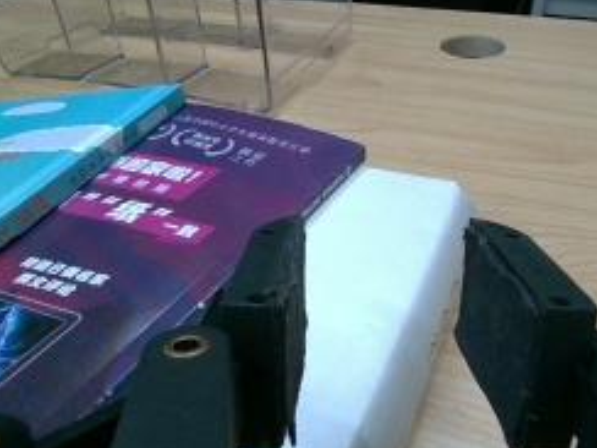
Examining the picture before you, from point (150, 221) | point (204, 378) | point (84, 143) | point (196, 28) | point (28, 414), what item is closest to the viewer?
point (204, 378)

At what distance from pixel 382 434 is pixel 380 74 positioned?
0.988 ft

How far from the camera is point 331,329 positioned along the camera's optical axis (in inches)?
5.88

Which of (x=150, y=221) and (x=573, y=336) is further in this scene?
(x=150, y=221)

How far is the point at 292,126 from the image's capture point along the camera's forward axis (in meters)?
0.231

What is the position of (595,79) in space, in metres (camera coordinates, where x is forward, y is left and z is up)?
(0.346, -0.201, 0.098)

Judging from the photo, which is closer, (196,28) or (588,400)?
(588,400)

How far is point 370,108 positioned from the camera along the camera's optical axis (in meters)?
0.340

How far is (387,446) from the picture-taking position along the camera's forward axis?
0.132 metres

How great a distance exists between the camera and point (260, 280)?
80mm

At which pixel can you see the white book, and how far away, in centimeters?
(380, 282), 16.2 centimeters

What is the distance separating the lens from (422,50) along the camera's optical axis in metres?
0.413

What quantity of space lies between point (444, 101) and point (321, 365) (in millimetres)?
247

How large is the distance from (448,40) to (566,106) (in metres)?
0.135

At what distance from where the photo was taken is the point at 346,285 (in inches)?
6.40

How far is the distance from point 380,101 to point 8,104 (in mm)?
215

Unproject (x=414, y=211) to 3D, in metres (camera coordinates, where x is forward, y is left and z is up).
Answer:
(0.187, -0.042, 0.004)

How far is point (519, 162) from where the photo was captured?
0.275 meters
